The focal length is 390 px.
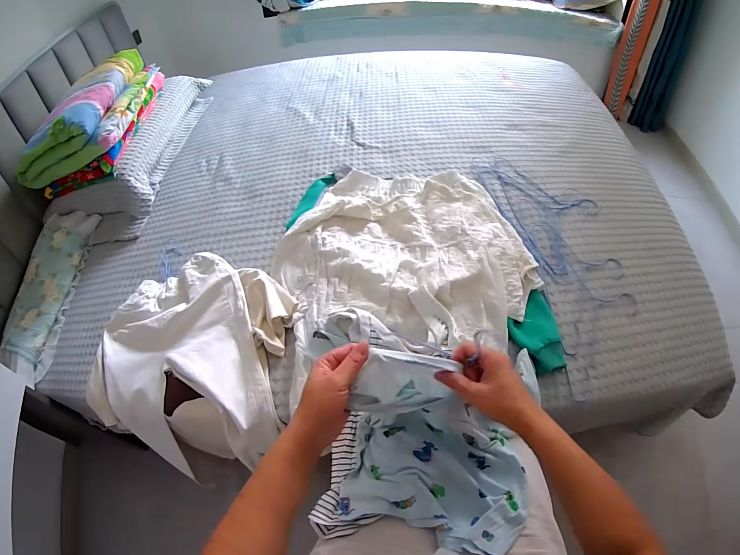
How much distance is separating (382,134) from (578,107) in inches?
28.76

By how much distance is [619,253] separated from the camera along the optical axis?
75.5 centimetres

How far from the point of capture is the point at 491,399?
1.326 feet

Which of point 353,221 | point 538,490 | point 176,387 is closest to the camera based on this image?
point 538,490

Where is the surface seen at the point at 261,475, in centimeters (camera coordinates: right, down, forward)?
(-11.7, 19.6, 34.6)

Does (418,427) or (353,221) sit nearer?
(418,427)

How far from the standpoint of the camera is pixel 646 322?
0.654 m

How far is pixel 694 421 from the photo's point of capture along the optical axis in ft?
2.768

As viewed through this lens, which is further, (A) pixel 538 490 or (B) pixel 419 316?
(B) pixel 419 316

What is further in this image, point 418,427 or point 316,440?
point 418,427

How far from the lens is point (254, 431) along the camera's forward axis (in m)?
0.627

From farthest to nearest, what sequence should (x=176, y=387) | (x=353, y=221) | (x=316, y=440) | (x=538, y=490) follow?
(x=353, y=221) > (x=176, y=387) > (x=538, y=490) > (x=316, y=440)

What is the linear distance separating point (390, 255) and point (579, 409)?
18.65 inches

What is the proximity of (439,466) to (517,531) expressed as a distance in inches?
6.10

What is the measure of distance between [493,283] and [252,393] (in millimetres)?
490

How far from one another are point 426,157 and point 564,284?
0.495 metres

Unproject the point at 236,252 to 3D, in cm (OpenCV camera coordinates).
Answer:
(-32.1, -6.1, 88.5)

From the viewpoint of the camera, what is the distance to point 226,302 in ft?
2.525

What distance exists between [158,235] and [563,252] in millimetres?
1034

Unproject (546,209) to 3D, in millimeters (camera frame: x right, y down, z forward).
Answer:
(416, -169, 846)

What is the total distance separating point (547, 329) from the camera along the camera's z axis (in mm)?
650

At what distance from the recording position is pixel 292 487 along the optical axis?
0.347m

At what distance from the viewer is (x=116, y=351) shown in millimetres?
712
